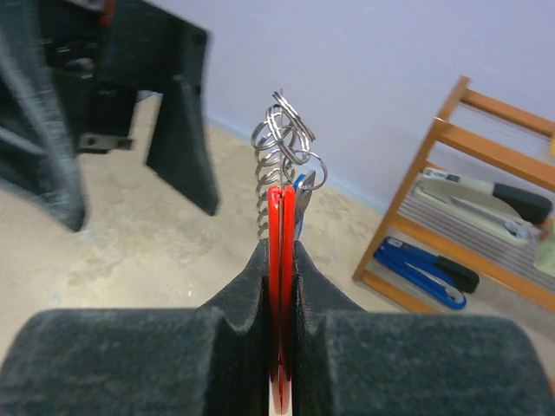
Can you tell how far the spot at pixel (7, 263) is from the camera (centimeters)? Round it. 49 centimeters
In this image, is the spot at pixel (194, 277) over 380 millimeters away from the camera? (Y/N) Y
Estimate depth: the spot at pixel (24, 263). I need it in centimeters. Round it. 49 centimeters
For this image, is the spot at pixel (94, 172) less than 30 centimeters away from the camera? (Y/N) N
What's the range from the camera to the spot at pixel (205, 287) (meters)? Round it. 0.50 meters
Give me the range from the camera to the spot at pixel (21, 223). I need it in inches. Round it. 21 inches
